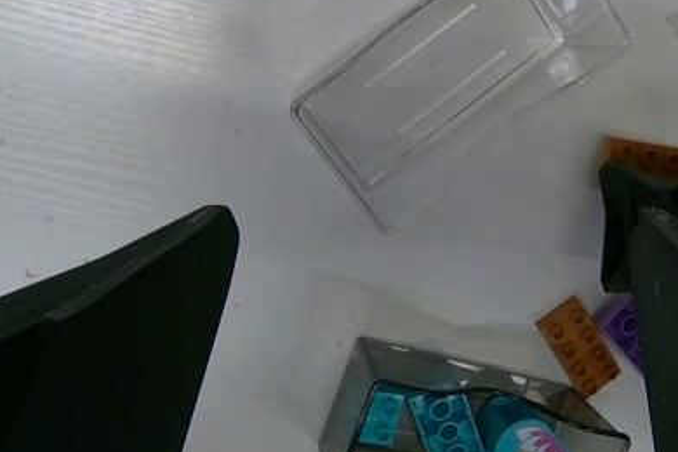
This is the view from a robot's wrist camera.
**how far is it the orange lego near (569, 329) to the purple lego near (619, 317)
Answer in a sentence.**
The direct distance between the orange lego near (569, 329) and the purple lego near (619, 317) works out to 0.032 metres.

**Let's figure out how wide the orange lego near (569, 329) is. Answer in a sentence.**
To fit around the orange lego near (569, 329), the fingers should spread 0.031 metres.

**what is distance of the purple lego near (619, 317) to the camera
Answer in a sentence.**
The camera is separated from the purple lego near (619, 317) by 0.426 metres.

